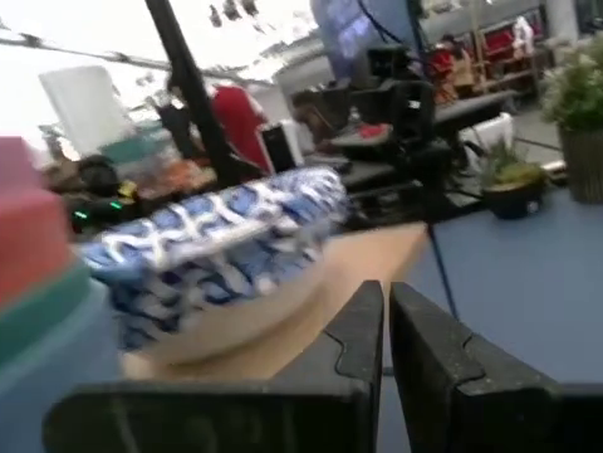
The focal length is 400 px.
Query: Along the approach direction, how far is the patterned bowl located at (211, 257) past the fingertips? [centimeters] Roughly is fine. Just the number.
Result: 7
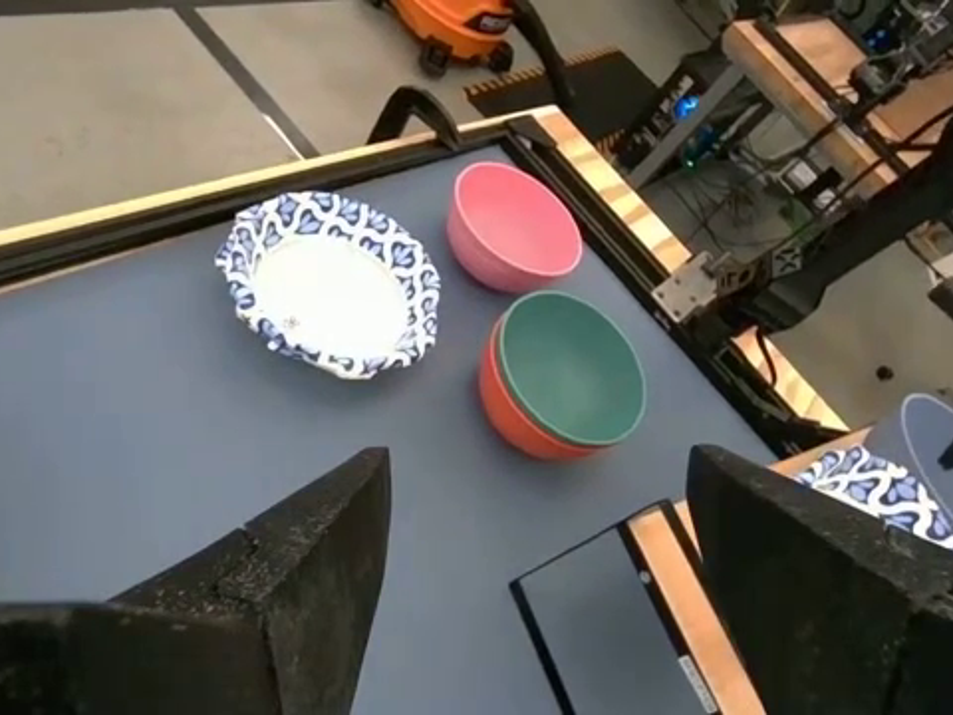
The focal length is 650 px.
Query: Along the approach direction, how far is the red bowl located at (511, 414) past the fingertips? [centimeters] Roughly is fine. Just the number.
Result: 40
